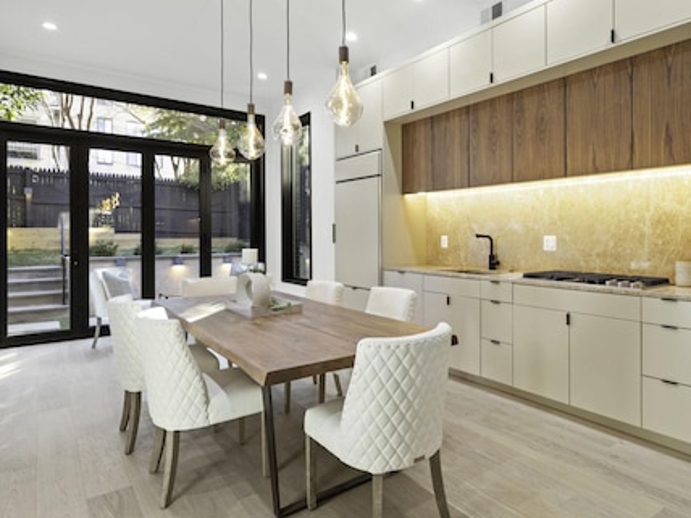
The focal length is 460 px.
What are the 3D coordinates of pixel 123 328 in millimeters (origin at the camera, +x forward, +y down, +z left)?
(2708, 368, 1194)

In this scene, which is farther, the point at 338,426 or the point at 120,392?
the point at 120,392

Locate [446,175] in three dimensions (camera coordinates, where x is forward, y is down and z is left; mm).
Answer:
(4134, -787, -951)

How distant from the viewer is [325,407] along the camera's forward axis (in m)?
2.14

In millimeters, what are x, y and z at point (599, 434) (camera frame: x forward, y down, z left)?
(2734, 1084, -1577)

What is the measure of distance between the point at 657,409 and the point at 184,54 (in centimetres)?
524

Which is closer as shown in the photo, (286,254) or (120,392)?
(120,392)

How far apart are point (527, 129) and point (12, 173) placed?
5.36 meters

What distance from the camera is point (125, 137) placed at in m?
5.86

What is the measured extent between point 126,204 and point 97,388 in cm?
265

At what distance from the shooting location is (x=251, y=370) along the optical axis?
74.2 inches

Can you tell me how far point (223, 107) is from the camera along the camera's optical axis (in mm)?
6219

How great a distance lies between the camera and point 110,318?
9.15 feet

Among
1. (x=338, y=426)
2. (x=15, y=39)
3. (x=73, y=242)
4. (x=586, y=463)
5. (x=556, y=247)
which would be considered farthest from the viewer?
(x=73, y=242)

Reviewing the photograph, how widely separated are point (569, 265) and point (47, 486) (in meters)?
3.53

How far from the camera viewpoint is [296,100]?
6.19m

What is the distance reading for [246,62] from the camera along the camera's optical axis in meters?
5.13

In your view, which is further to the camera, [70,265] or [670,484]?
[70,265]

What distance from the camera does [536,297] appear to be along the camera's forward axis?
3107 mm

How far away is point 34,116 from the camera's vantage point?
5.38m

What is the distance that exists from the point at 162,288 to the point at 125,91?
97.1 inches

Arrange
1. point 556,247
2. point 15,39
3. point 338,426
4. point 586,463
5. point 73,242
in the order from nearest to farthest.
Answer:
point 338,426 < point 586,463 < point 556,247 < point 15,39 < point 73,242

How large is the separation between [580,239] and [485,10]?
6.67ft
